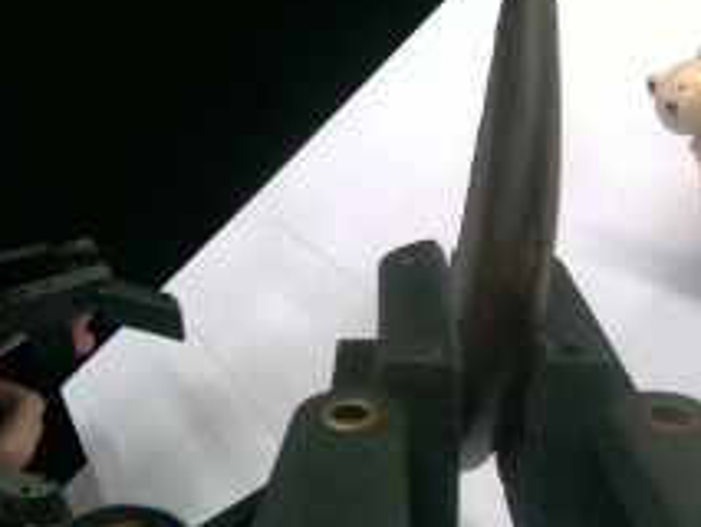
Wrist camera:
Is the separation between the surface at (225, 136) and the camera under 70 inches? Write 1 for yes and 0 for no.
1
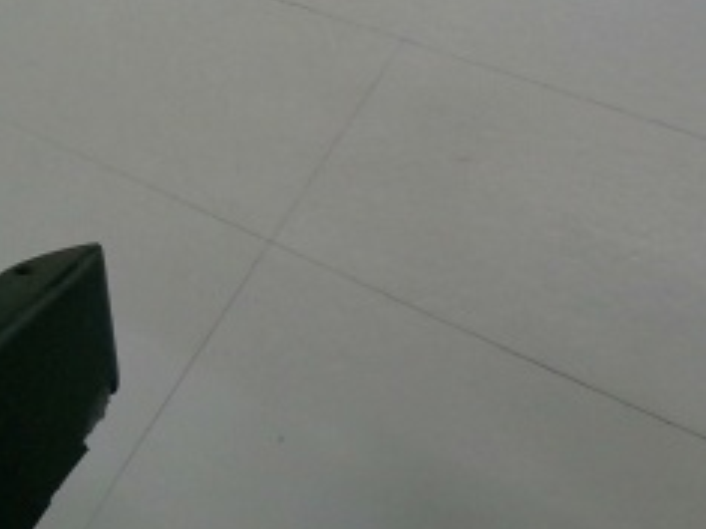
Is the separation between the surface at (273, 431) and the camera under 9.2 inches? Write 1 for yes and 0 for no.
1
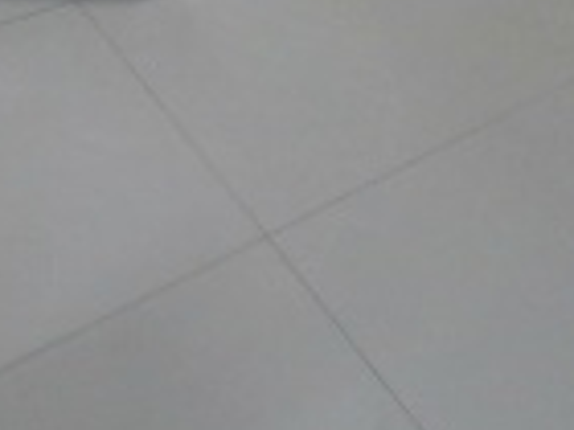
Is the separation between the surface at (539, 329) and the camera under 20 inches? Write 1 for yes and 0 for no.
1
